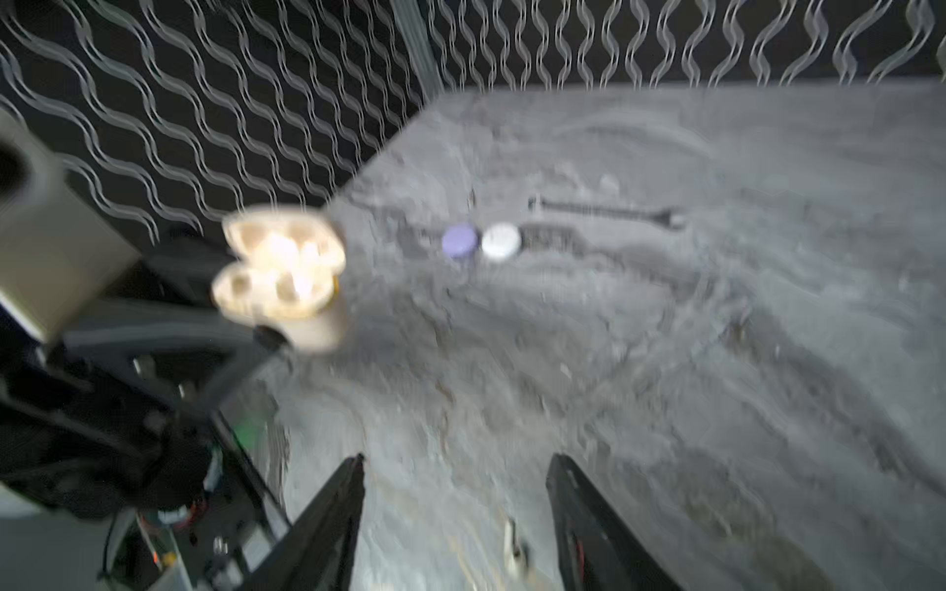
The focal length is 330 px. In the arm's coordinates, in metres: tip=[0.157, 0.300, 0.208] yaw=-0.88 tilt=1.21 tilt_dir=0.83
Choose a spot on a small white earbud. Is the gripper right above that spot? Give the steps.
Small white earbud: pixel (511, 547)
Spot straight below the gripper: (543, 546)
Error right in the picture ~ -0.022 m
Error up in the picture ~ 0.000 m
Picture right, in the arm's axes = (cos(yaw), sin(yaw)) = (cos(-0.88), sin(-0.88)) = (0.637, -0.771)
Picture up, in the arm's axes = (-sin(yaw), cos(yaw)) = (0.771, 0.637)
Move = error right * picture right + error up * picture up = -0.022 * (0.637, -0.771) + 0.000 * (0.771, 0.637) = (-0.014, 0.017) m
New position = tip + move = (0.157, 0.300) + (-0.014, 0.017) = (0.143, 0.317) m
Length of the move = sqrt((-0.014)**2 + 0.017**2) = 0.022 m
Lined up (within 0.02 m)? 0.022 >= 0.02, so no
